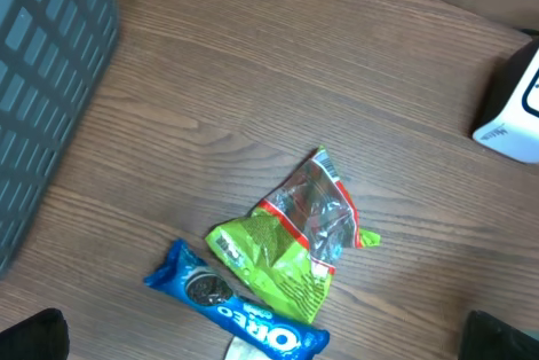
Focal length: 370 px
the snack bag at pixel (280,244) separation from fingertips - 29 cm.
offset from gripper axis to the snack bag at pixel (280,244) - Right 2 cm, down 14 cm.
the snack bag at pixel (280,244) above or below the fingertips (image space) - Above.
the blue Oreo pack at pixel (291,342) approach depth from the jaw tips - 20 cm.
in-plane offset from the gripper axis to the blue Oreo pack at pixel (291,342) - Right 3 cm, down 22 cm.
